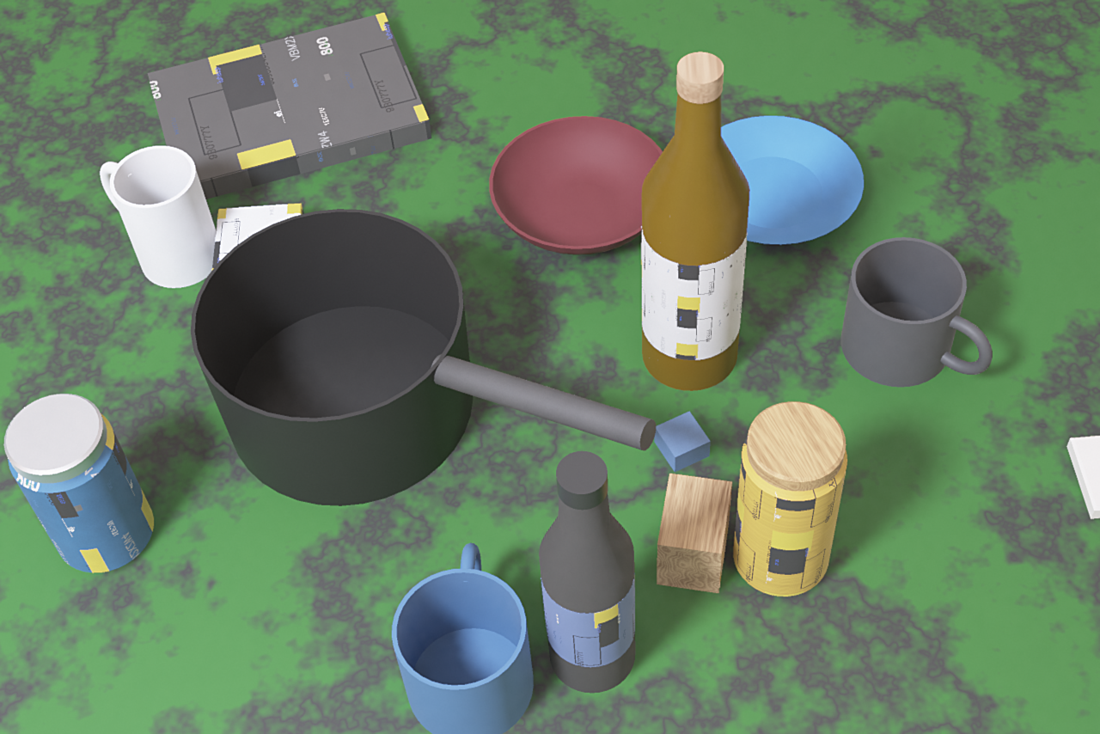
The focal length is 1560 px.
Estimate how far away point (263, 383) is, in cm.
123.9
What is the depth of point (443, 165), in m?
1.381
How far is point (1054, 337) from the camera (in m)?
1.234
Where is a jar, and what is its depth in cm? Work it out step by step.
Position in the image: (789, 498)
Edges: (739, 490), (838, 507)
Span in the image = sqrt((838 - 739)^2 + (507 - 490)^2) = 100 px
Actual span: about 6.5 cm
Depth = focal length * actual span / span in the image = 1560 * 6.5 / 100 = 101.4 cm
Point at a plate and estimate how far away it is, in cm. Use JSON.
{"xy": [794, 178], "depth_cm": 134.6}
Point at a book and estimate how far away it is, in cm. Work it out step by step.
Position in the image: (290, 105)
Edges: (165, 139), (409, 73)
Span in the image = sqrt((409 - 165)^2 + (139 - 73)^2) = 253 px
Actual span: about 22.7 cm
Depth = focal length * actual span / span in the image = 1560 * 22.7 / 253 = 140.0 cm
